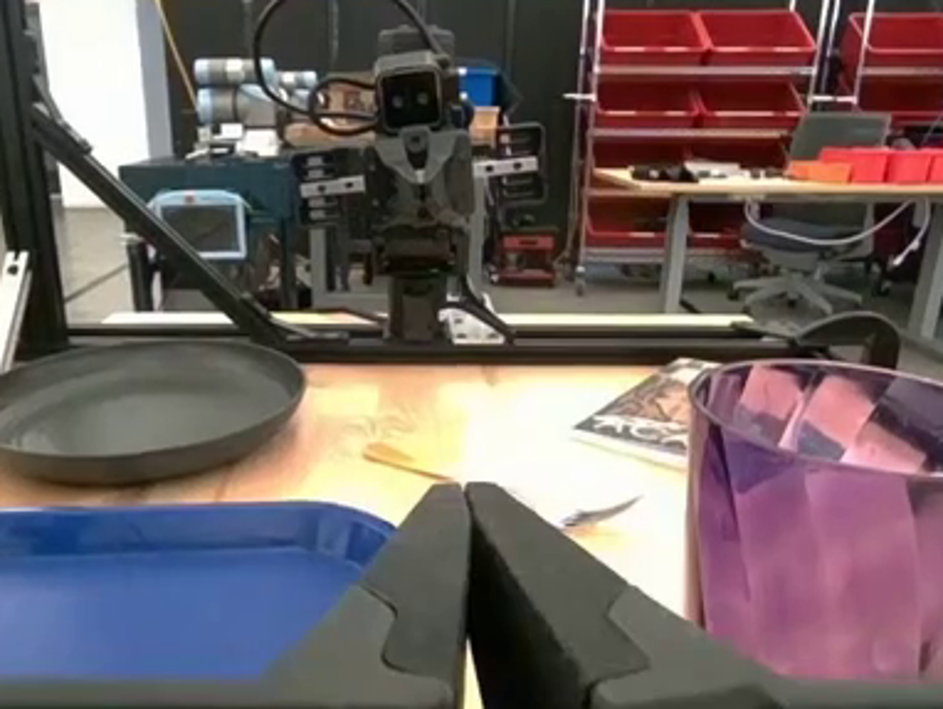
Q: Report fingertip-to-purple cup @ (867, 470) range. Give it in centimetres.
A: 12.9 centimetres
